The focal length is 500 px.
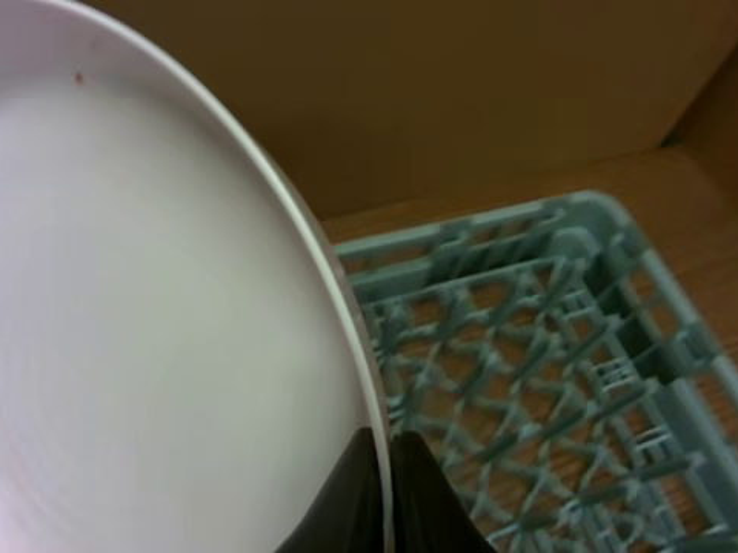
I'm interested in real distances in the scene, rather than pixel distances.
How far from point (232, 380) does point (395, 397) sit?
30.4cm

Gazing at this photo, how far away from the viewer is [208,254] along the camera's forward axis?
0.382 feet

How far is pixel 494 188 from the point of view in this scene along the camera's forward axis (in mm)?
545

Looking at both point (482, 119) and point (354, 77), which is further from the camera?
point (482, 119)

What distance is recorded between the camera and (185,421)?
12.2cm

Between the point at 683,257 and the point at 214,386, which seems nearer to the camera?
the point at 214,386

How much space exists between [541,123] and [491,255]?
0.161m

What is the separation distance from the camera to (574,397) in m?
0.416

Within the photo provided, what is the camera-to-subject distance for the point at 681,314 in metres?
0.363

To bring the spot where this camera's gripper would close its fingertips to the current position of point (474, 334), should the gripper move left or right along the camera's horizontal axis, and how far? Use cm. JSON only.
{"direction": "right", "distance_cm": 9.1}

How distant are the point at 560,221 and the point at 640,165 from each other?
23.2cm

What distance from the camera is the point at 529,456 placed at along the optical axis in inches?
15.47

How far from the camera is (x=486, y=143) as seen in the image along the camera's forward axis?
0.489 m

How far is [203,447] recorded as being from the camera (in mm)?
121

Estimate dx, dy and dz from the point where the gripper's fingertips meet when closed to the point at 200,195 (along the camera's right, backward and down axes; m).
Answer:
(-0.041, -0.018, -0.053)

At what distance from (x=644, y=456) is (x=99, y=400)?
409 millimetres

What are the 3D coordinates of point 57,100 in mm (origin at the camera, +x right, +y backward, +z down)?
(-72, -117, -41)

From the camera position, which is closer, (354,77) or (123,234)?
(123,234)

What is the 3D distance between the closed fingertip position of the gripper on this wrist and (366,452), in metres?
0.016

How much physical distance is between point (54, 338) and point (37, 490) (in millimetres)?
42

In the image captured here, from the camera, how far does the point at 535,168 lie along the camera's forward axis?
21.71 inches

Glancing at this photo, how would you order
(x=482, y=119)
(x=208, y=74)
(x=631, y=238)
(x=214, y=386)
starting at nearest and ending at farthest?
(x=214, y=386), (x=208, y=74), (x=631, y=238), (x=482, y=119)

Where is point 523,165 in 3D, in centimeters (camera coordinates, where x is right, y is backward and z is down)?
(17.0, -53.9, -12.2)

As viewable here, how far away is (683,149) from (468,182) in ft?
0.970

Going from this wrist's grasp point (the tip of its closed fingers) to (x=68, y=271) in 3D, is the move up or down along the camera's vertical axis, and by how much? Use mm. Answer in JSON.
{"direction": "up", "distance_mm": 36}

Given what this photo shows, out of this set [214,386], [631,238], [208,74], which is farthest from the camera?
[631,238]

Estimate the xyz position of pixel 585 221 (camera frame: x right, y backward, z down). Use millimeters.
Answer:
(191, -432, -48)
